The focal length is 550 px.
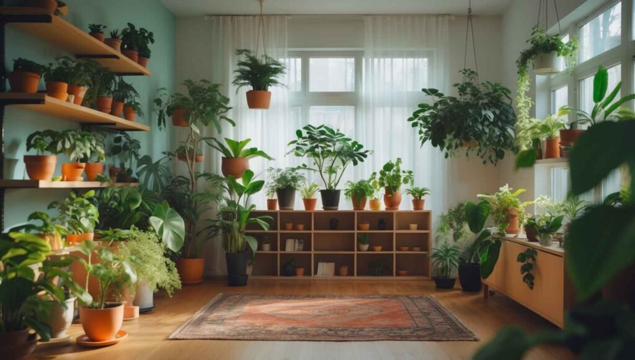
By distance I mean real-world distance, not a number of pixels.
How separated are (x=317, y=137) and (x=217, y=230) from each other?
1487 millimetres

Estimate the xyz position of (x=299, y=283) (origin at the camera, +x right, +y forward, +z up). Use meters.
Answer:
(-0.20, 5.90, -1.11)

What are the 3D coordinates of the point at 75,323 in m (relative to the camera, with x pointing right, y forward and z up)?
(-1.82, 4.16, -1.08)

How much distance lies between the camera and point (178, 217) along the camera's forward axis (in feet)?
15.9

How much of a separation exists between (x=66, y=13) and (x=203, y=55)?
3128mm

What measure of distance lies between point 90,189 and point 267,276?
2.31 m

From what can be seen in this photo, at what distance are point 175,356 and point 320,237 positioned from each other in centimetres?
335

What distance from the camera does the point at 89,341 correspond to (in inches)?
139

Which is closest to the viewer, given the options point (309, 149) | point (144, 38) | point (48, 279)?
point (48, 279)

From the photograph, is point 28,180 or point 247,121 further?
point 247,121

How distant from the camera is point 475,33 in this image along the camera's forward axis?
21.3 ft

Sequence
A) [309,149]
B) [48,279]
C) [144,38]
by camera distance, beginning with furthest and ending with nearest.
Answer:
[309,149]
[144,38]
[48,279]

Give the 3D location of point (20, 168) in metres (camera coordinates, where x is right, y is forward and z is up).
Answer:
(-1.93, 3.60, 0.07)

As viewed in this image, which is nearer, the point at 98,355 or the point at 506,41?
the point at 98,355

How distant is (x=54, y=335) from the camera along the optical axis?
3.63 m

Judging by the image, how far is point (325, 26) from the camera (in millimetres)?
6484

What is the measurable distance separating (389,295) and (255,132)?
2507 mm

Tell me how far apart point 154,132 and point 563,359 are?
4.42 meters

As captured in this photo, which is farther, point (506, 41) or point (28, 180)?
point (506, 41)

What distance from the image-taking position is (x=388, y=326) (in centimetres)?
403

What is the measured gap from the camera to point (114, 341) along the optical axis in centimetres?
360

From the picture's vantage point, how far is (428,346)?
11.7 ft

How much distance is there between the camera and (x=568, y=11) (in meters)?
4.61
